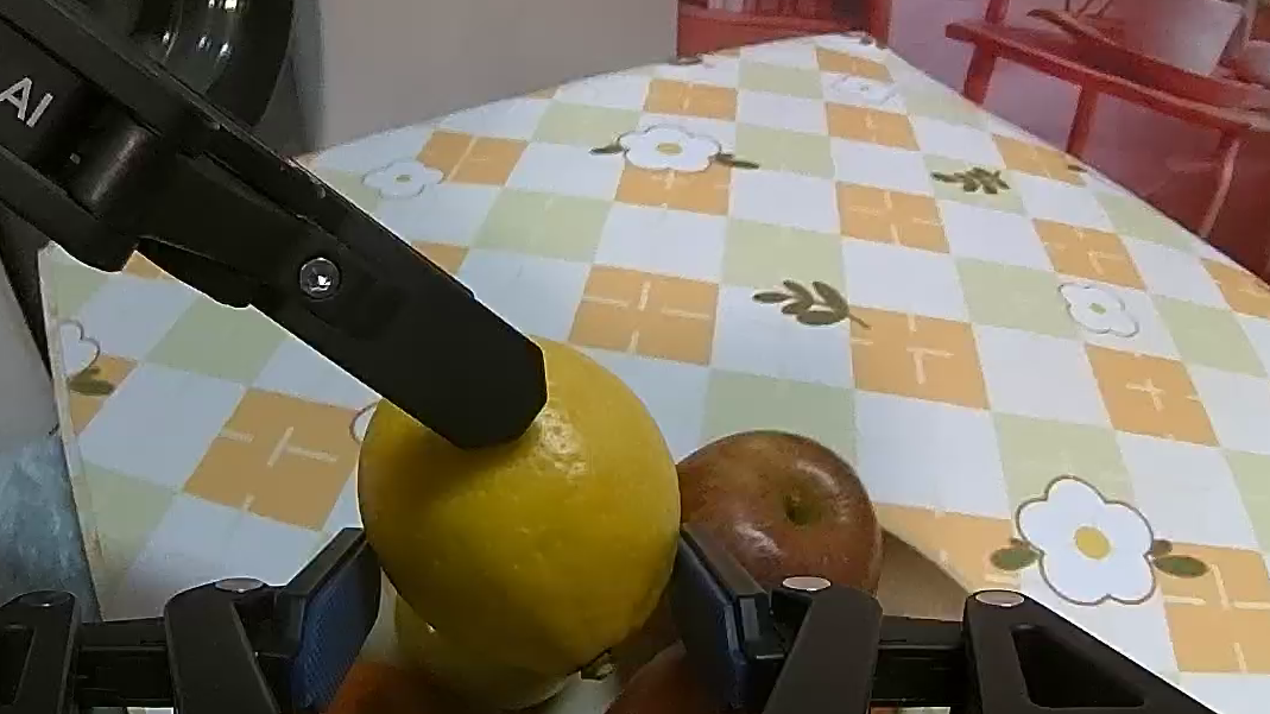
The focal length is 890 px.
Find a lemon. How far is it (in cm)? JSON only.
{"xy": [535, 553], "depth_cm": 12.0}
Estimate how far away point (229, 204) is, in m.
0.084
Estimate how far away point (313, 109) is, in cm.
136.0
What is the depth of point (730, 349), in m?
0.328
